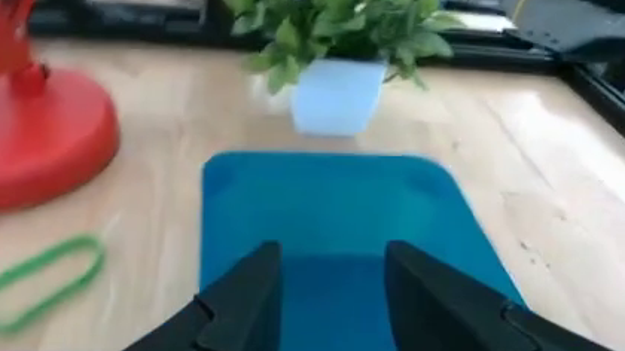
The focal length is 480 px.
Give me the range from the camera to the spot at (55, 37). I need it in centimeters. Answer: 45.8
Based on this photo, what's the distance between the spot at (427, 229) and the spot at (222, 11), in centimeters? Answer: 31.1
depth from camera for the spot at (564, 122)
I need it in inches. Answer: 18.4
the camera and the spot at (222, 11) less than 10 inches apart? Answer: No
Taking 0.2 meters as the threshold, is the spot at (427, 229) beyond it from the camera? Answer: Yes
